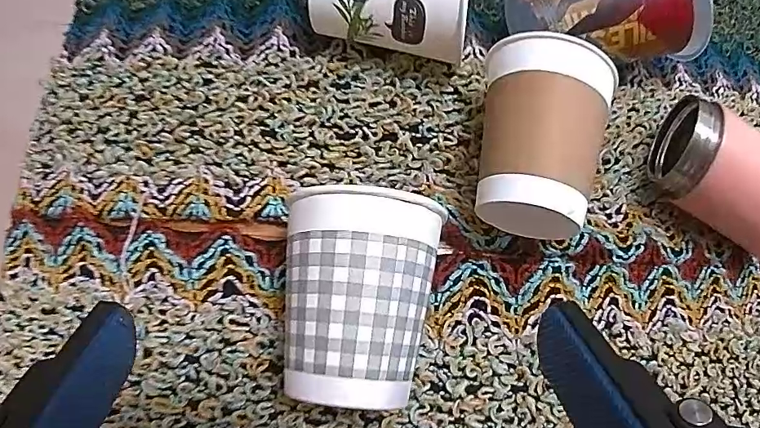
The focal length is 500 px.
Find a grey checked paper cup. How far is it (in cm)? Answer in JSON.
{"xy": [356, 297], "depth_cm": 18.5}
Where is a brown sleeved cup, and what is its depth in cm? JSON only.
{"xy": [546, 129], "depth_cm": 20.9}
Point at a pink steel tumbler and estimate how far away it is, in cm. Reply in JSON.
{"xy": [738, 176], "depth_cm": 20.2}
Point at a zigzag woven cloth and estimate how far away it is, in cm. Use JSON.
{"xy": [247, 127], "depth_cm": 27.7}
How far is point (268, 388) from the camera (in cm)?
22.8
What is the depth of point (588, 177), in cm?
20.9
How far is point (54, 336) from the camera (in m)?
0.237
